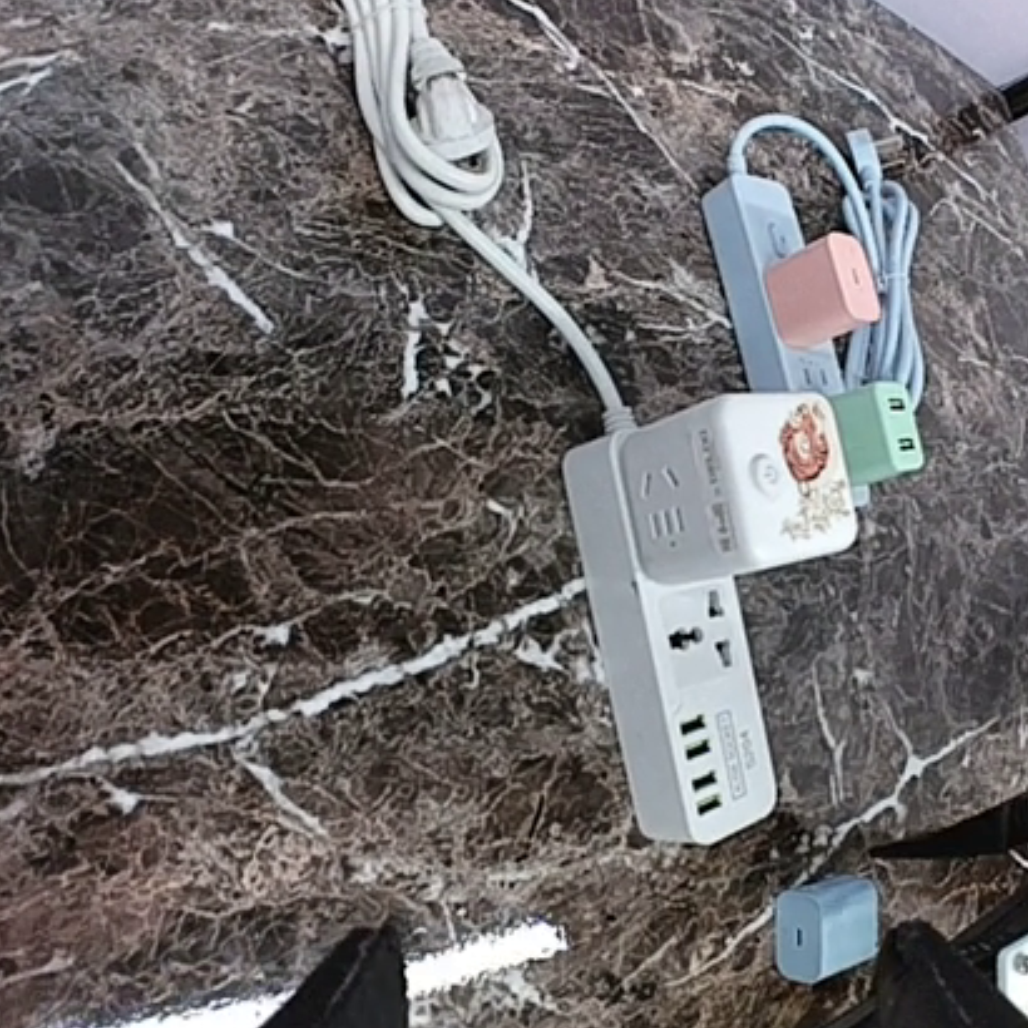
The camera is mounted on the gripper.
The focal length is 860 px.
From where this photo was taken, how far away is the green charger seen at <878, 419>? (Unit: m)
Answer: about 0.355 m
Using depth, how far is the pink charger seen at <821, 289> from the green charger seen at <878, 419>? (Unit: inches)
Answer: about 2.5 in
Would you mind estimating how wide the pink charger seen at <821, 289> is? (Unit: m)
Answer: about 0.048 m
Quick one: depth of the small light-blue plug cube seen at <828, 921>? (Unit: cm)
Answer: about 33.8 cm
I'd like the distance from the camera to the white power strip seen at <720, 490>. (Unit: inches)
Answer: about 10.5 in
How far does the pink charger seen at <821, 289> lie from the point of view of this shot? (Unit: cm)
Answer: about 36.7 cm
